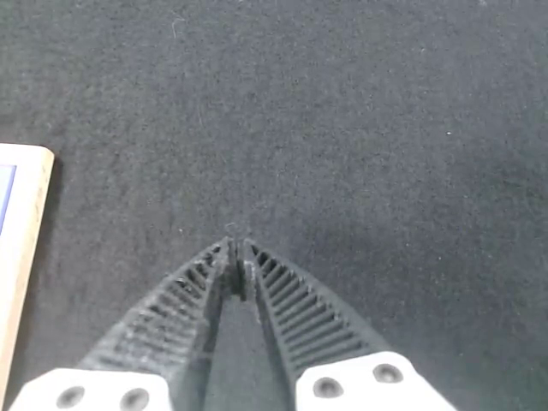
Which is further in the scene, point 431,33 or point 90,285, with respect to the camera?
point 431,33

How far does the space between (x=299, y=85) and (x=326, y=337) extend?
0.135 metres

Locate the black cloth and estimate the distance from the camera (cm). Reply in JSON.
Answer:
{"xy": [342, 128], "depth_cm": 18.6}

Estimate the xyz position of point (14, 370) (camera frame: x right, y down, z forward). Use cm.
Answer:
(-10.2, 6.8, 15.5)

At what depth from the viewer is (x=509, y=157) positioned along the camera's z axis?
18.3 cm

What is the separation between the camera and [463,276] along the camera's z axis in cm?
16.9

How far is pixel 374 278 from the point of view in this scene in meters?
0.168

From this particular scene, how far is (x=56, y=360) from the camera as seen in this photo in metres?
0.157

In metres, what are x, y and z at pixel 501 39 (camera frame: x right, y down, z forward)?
(0.119, -0.082, 0.200)

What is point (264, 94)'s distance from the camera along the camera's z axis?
0.189 m

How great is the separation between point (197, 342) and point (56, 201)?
121mm

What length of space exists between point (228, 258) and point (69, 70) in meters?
0.136

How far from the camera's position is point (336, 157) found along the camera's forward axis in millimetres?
182

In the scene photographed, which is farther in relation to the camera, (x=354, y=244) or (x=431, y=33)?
(x=431, y=33)

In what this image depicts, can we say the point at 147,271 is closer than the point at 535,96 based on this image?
Yes

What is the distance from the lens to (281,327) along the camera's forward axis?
9.1 centimetres

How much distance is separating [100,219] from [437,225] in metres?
0.149

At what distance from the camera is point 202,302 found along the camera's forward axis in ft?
0.324
